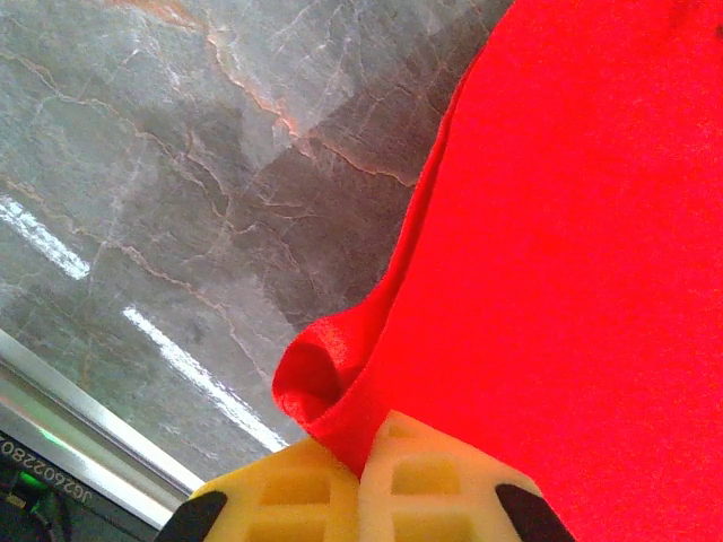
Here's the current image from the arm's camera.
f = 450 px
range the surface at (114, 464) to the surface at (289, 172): 13.7 centimetres
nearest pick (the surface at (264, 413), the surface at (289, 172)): the surface at (289, 172)
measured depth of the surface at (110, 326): 16.2 centimetres
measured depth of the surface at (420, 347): 16.4 centimetres
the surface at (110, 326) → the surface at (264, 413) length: 7.2 centimetres
